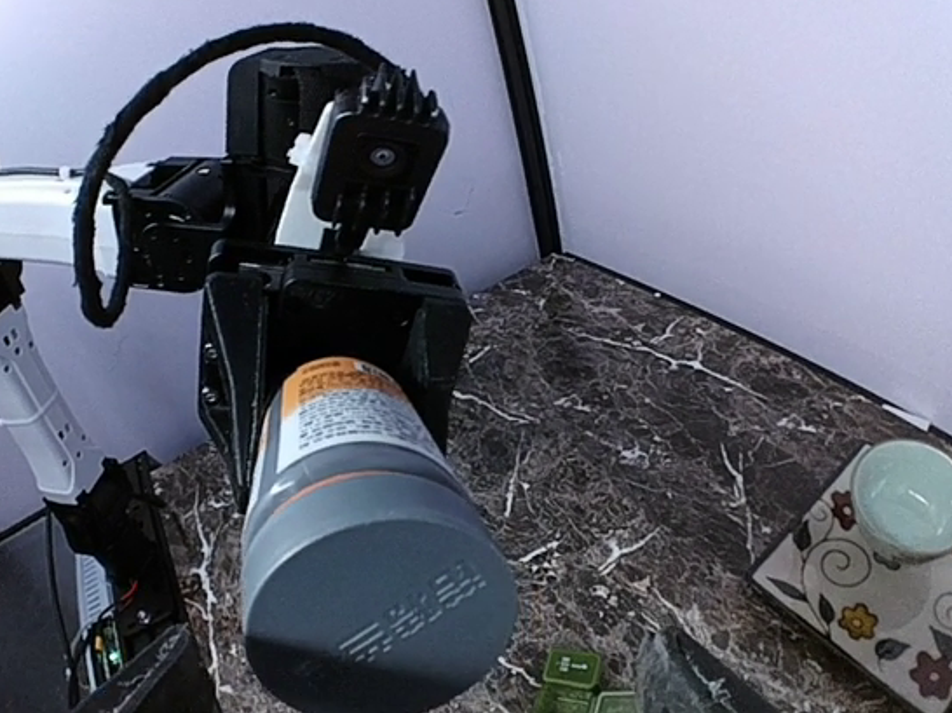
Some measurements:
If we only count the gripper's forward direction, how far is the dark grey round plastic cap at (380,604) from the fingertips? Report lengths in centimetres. 0.7 centimetres forward.
